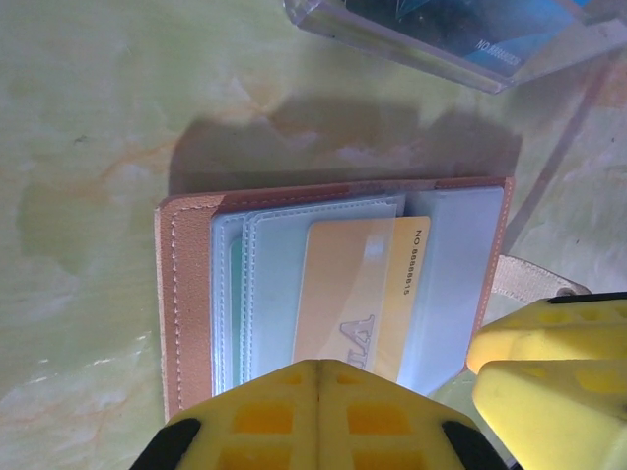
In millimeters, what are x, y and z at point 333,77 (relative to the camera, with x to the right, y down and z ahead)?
(6, -45, 111)

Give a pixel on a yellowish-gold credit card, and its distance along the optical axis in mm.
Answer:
(359,295), 127 mm

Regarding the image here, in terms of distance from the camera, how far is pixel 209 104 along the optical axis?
0.09m

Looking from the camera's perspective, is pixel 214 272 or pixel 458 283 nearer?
pixel 214 272

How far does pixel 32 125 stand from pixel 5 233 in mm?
22

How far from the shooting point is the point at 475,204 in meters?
0.16

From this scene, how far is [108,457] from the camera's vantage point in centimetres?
10.3

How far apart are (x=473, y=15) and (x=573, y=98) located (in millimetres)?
133

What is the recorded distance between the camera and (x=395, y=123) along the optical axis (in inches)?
5.18

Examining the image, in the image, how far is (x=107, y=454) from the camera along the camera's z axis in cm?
10.3

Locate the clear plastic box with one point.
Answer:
(462, 34)

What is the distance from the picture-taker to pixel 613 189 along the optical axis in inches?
11.37

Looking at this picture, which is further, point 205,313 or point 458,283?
point 458,283

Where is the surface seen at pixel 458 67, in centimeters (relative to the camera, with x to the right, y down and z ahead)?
(5.4, -6.2, 14.3)

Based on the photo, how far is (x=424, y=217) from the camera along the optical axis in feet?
0.45

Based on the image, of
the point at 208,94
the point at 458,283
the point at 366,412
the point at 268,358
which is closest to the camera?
the point at 366,412

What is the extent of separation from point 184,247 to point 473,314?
0.475ft

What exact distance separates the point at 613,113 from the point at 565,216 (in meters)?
0.07

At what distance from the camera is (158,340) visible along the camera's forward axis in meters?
0.10
